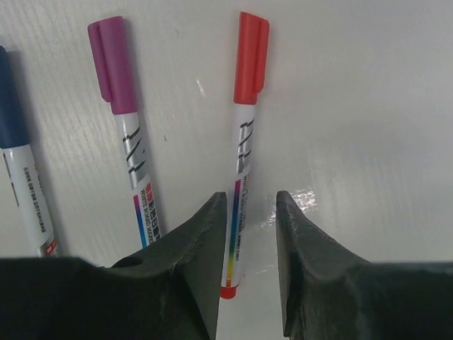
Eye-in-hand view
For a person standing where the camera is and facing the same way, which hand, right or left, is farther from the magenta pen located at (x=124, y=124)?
right
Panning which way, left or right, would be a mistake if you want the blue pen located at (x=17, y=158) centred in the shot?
right
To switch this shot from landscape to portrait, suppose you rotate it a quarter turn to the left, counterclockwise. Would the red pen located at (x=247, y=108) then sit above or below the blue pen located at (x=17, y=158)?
above
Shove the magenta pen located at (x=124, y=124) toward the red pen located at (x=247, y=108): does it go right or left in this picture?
right
